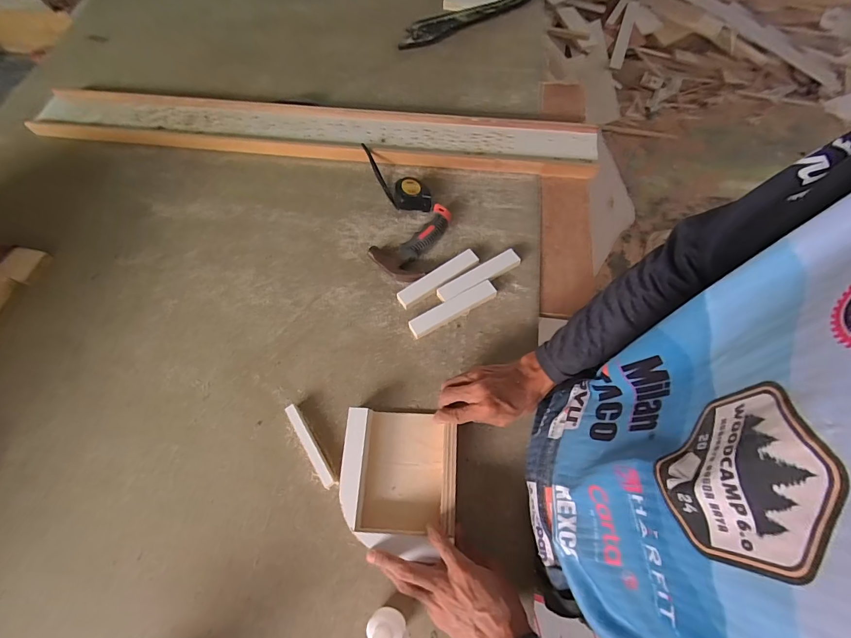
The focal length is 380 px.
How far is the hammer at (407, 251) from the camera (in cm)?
67.2
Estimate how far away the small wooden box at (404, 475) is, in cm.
50.1
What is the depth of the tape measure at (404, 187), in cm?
73.0
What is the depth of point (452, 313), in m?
0.610
